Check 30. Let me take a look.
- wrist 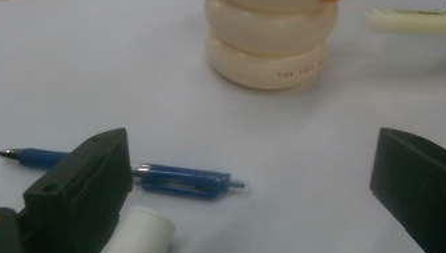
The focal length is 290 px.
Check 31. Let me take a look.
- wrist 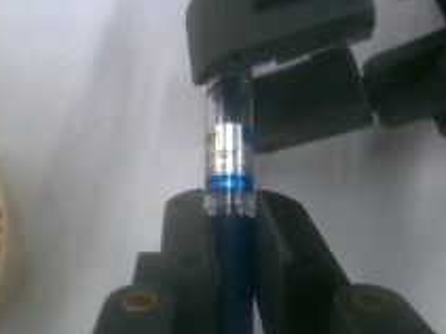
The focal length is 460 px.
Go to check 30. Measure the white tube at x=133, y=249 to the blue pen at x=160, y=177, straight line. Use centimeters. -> They're about 4.8 centimetres apart.
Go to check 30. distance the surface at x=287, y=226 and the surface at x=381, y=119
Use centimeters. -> Around 11.9 centimetres, point to point.
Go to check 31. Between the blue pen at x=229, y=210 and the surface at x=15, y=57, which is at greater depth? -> I think the surface at x=15, y=57.
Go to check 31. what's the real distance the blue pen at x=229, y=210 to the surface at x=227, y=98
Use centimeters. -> Estimated: 2.4 centimetres.
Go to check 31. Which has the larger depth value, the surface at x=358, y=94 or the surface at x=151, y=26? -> The surface at x=151, y=26 is farther.
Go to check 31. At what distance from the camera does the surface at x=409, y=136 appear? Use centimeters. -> It's 17.8 centimetres away.
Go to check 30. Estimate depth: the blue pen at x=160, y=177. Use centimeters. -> Somewhere near 16.4 centimetres.
